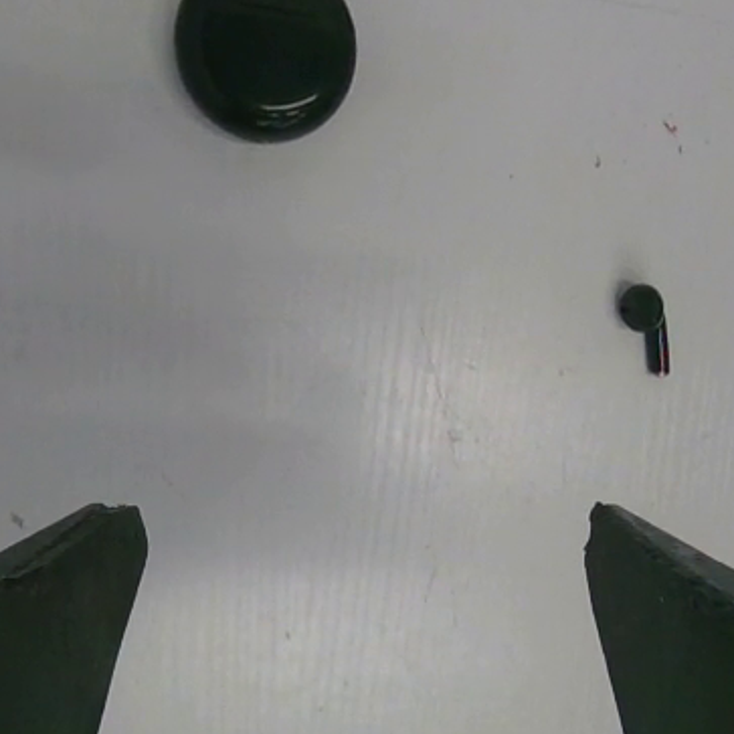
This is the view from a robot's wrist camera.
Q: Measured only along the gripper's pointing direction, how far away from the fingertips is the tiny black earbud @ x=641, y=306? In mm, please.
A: 109mm
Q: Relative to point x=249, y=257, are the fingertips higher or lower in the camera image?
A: lower
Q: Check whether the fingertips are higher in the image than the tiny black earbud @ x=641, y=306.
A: no
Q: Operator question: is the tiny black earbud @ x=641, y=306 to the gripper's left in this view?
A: no
